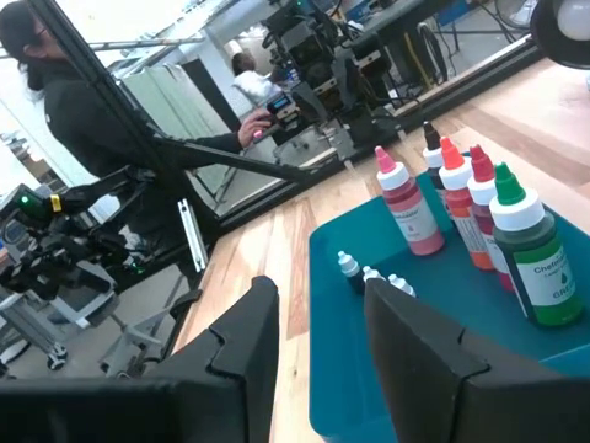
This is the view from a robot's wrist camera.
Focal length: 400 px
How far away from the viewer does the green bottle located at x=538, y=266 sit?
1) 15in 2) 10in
2)
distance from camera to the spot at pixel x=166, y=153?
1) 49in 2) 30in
2)
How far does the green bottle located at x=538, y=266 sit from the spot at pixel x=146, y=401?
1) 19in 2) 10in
2)
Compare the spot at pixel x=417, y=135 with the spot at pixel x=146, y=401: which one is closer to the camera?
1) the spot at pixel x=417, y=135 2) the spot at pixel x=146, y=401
2)
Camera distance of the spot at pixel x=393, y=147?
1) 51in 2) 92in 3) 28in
3)
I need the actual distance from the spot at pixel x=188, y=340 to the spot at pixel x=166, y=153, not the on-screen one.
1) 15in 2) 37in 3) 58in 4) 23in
1)
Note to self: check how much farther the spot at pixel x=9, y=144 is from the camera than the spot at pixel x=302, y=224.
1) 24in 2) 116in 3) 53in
2)
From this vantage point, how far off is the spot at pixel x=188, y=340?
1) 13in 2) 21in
2)
